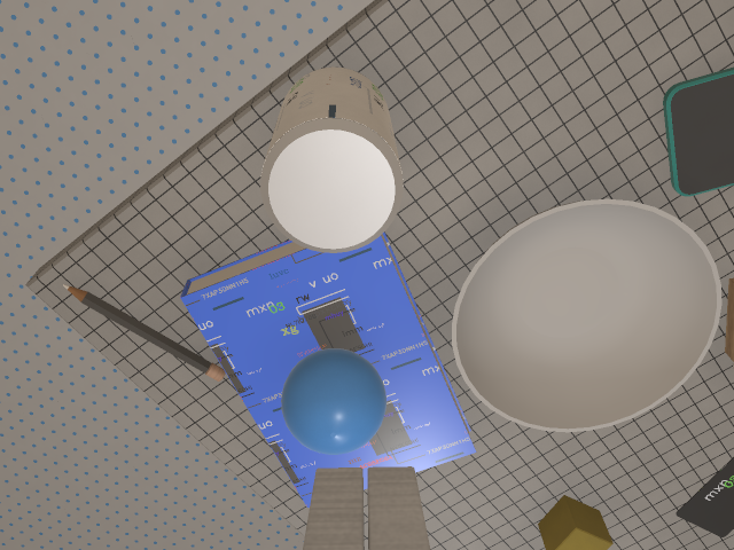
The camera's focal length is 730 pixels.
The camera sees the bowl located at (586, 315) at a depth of 51 cm.
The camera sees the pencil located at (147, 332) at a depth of 50 cm.
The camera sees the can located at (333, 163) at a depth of 33 cm.
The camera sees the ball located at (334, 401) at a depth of 43 cm.
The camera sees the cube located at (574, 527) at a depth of 56 cm.
